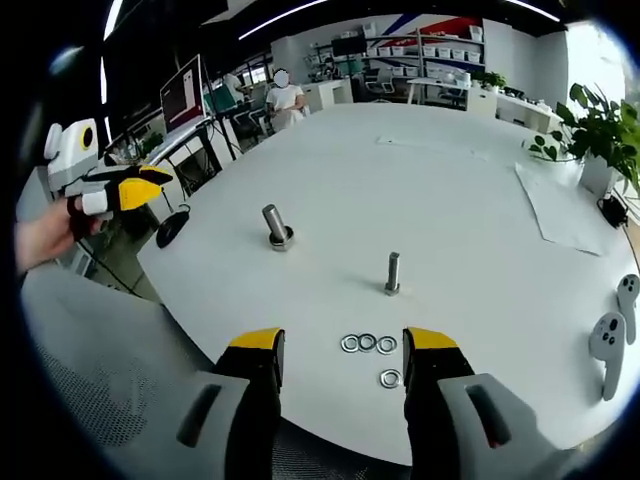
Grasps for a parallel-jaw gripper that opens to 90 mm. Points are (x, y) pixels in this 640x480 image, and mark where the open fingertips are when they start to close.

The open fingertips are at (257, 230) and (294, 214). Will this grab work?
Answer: Yes

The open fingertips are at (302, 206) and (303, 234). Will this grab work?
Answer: No

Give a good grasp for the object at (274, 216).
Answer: [[262, 232], [289, 219]]

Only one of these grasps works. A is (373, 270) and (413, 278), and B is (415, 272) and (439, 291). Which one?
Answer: A

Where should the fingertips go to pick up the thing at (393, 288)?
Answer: [[365, 272], [420, 275]]

